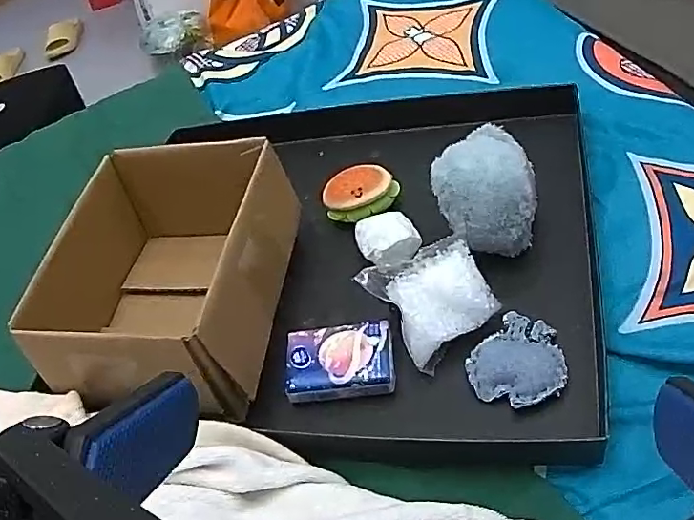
Okay, the black stool versus the blue tissue pack: which one's closer to the camera?
Looks like the blue tissue pack.
Can u tell how long the blue tissue pack is
around 0.073 metres
Estimate, in the real 3D scene, the distance from the black stool near (30,101) to the shallow black tray near (432,420).
1.285 metres
